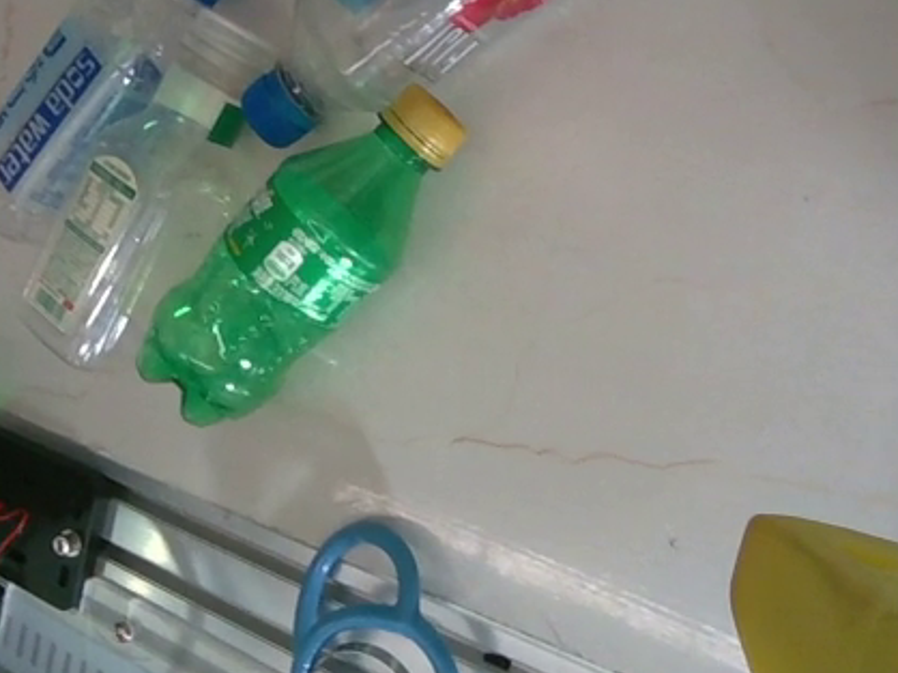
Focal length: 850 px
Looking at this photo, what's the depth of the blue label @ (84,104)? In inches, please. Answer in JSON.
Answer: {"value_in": 14.6}
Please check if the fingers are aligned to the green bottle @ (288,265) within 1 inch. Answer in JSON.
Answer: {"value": false}
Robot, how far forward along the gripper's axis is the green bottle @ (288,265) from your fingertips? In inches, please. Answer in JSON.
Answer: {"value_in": 8.1}
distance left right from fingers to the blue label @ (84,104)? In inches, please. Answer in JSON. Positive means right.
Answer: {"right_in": -4.5}
